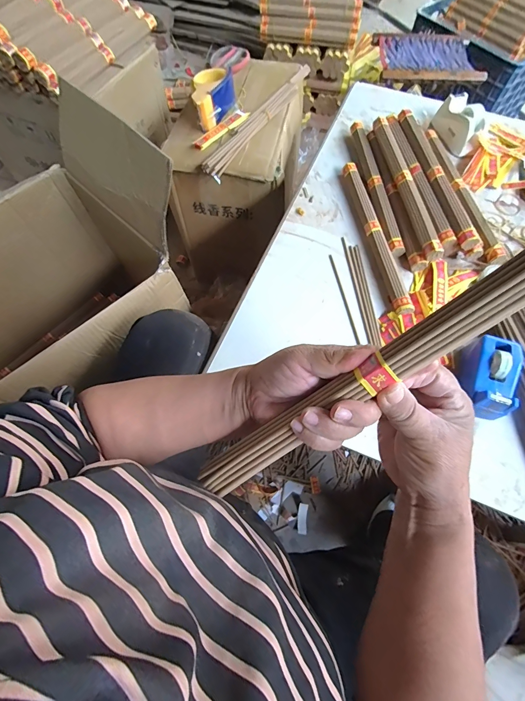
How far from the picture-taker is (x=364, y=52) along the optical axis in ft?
5.01

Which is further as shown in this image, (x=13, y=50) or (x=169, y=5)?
(x=169, y=5)

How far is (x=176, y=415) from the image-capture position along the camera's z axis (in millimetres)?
279

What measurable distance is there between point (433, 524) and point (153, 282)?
19.52 inches

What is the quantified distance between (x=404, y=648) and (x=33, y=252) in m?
0.87

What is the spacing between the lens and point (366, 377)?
0.21 meters

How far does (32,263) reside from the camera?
2.335ft

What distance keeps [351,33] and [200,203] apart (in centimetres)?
83.9

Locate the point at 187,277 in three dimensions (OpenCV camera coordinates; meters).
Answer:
(-0.239, -0.233, 1.032)

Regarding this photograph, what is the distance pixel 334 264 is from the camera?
0.53m

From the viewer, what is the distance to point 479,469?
414 millimetres

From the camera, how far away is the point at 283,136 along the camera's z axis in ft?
2.40

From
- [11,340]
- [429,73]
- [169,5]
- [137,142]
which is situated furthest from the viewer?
[169,5]

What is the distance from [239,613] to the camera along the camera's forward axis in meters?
0.19

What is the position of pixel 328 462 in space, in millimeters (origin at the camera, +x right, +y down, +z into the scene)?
(168, 283, 815)

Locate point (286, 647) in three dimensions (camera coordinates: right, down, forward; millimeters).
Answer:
(14, 172, 187)

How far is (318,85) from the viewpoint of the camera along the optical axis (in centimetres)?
112.6

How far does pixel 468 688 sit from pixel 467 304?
0.24 m

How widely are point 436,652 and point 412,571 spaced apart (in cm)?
4.6

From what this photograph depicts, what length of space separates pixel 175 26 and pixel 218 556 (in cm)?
198.0

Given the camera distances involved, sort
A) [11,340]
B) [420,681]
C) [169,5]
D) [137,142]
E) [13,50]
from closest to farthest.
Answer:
[420,681] < [137,142] < [13,50] < [11,340] < [169,5]

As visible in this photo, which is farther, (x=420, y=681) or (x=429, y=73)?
(x=429, y=73)

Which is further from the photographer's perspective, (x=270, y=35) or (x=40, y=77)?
(x=270, y=35)
